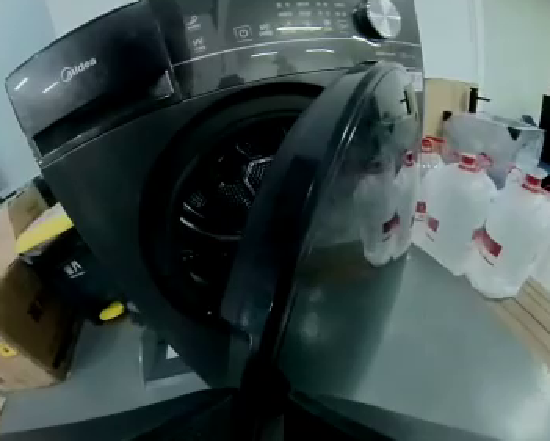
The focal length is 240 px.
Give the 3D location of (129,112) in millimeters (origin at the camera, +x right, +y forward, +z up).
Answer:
(-163, 245, 131)

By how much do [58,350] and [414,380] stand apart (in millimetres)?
1351

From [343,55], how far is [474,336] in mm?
868

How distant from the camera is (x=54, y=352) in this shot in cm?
65.6

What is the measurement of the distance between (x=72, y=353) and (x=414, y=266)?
1547 millimetres

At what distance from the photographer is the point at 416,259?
92.0cm

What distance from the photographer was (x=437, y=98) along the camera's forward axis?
1.261 meters

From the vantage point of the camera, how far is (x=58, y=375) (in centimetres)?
61.5

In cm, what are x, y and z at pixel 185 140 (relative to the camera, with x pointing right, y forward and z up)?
(-10.6, 27.9, 9.9)

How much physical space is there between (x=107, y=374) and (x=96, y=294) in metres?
0.356

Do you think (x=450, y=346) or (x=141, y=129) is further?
(x=450, y=346)

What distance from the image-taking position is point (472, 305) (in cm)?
69.6

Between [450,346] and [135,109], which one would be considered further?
[450,346]

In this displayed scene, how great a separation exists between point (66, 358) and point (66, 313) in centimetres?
22.7

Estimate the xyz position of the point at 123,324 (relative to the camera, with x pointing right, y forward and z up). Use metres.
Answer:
(-0.678, 0.867, -0.432)

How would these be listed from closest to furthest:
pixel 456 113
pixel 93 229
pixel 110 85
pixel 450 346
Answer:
pixel 110 85 → pixel 93 229 → pixel 450 346 → pixel 456 113

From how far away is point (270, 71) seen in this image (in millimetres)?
268

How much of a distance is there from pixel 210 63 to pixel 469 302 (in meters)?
1.024

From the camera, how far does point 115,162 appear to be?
0.864ft

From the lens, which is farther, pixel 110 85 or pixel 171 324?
pixel 171 324

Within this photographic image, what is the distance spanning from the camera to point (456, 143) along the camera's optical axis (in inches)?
50.36

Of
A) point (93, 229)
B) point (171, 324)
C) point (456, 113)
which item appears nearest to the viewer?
point (93, 229)

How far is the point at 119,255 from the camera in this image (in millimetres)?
314
